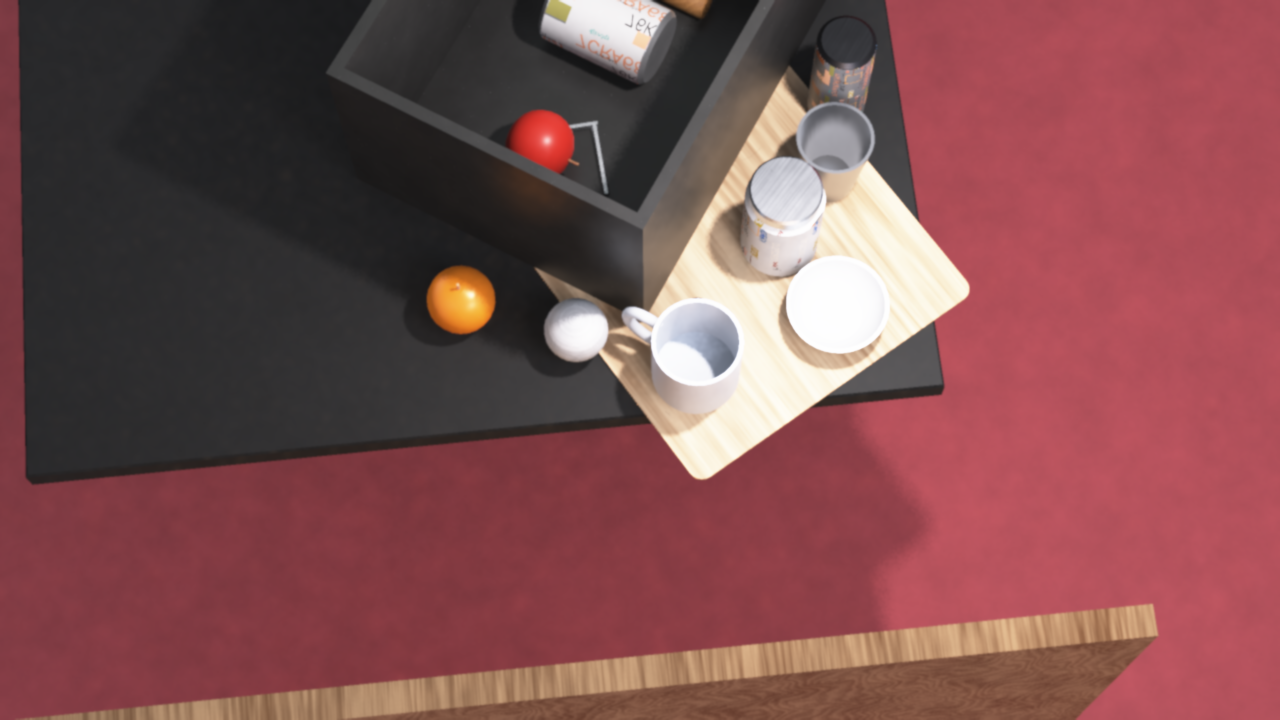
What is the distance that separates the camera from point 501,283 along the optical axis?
6.866ft

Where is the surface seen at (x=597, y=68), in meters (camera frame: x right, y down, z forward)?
(-0.040, -0.274, 2.156)

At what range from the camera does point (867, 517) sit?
273.2 cm

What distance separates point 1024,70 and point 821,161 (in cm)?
88.1

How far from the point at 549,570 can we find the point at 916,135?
72.3cm

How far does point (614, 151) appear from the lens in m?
2.13

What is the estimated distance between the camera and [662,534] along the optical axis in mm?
2726

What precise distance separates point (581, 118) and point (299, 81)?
26.9 centimetres

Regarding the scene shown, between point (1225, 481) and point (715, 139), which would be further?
point (1225, 481)

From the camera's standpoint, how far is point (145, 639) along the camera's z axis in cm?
268.8

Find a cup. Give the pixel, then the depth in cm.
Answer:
[835, 145], 210.9 cm

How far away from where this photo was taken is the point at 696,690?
1.42 m

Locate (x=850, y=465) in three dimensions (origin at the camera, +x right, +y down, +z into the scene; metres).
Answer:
(0.252, 0.126, 2.753)

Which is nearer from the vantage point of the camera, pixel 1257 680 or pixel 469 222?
pixel 469 222

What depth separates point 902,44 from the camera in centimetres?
293.5

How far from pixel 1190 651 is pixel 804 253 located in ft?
2.99

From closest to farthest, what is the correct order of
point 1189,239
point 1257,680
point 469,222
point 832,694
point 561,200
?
point 832,694 < point 561,200 < point 469,222 < point 1257,680 < point 1189,239

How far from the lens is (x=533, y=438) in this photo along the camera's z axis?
9.074ft

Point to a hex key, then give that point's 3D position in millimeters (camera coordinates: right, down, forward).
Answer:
(597, 150), at (-39, -194, 2123)
